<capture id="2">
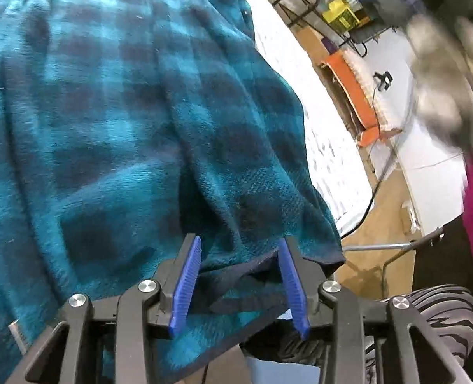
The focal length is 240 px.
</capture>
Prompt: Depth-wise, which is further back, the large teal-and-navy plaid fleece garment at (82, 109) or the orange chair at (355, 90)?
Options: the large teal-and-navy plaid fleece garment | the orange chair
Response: the orange chair

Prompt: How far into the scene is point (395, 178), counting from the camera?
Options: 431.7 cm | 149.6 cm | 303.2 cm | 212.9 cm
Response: 212.9 cm

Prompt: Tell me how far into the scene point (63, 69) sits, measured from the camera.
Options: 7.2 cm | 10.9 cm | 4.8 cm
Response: 10.9 cm

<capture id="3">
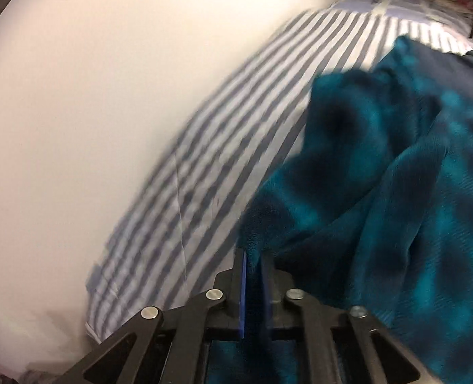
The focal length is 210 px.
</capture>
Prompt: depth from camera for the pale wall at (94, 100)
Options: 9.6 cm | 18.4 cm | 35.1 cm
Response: 18.4 cm

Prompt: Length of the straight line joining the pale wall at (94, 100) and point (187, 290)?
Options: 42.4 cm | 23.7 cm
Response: 23.7 cm

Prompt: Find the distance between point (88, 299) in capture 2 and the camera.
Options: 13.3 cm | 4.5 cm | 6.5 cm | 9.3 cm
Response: 6.5 cm

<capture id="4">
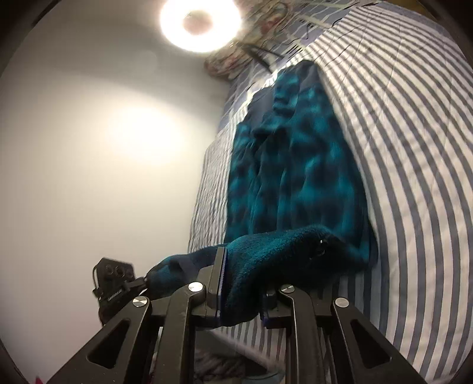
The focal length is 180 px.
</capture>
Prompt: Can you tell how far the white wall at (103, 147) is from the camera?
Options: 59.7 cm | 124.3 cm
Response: 59.7 cm

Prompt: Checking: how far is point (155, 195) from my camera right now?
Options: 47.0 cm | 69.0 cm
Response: 69.0 cm

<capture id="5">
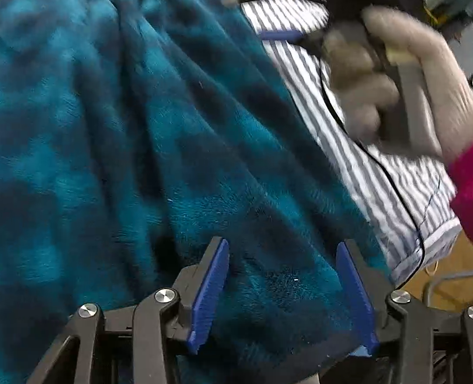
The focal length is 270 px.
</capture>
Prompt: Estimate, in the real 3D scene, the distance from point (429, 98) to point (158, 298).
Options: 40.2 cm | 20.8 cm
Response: 20.8 cm

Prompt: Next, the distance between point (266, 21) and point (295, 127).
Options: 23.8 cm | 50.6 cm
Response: 23.8 cm

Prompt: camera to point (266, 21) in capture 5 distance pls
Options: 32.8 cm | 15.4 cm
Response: 32.8 cm

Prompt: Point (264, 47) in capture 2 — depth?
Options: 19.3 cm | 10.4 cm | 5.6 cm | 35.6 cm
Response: 35.6 cm

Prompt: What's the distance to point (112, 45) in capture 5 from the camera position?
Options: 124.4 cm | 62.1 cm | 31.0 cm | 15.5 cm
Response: 15.5 cm

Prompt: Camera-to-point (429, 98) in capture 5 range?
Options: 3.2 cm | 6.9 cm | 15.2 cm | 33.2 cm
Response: 15.2 cm

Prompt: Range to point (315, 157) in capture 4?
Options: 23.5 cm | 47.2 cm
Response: 23.5 cm

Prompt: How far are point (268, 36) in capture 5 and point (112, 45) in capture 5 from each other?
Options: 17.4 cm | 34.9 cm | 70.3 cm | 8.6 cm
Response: 17.4 cm

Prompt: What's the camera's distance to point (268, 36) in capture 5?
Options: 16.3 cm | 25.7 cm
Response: 25.7 cm

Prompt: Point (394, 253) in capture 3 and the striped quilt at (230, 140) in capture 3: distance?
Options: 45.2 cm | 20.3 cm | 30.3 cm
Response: 20.3 cm

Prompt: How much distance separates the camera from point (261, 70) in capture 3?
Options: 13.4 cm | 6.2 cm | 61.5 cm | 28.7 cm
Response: 28.7 cm

